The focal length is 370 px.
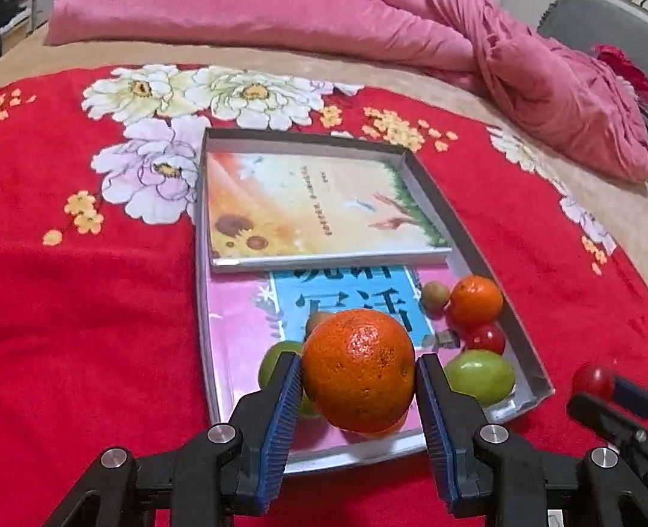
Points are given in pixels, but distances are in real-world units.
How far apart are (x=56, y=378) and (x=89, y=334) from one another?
39mm

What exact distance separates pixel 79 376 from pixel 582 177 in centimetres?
84.2

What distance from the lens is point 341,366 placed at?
0.112m

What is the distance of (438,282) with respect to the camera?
0.922ft

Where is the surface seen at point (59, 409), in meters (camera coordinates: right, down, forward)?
(-0.161, 0.085, 0.168)

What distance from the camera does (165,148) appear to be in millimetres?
329

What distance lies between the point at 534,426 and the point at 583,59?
4.347ft

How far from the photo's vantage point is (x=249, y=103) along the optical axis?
42.3 centimetres

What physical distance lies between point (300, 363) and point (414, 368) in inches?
1.50

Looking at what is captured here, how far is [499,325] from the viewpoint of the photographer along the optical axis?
0.274 metres

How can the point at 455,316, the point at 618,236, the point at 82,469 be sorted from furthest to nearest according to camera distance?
the point at 618,236 > the point at 455,316 > the point at 82,469

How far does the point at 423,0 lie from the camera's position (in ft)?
2.801

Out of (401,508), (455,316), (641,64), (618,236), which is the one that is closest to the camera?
(401,508)

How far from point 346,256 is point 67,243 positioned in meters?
0.217

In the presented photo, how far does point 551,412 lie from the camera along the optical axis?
240mm

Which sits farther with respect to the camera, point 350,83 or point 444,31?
point 444,31

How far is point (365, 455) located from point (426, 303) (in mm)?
132

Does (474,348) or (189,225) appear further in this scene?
(189,225)

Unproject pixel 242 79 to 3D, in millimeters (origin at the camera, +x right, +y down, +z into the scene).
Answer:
(-115, -248, 451)

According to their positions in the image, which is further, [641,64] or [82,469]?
[641,64]

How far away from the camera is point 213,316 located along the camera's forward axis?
0.776 feet

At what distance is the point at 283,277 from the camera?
27.2 cm

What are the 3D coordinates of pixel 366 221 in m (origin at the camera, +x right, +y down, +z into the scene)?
(0.038, -0.037, 0.324)
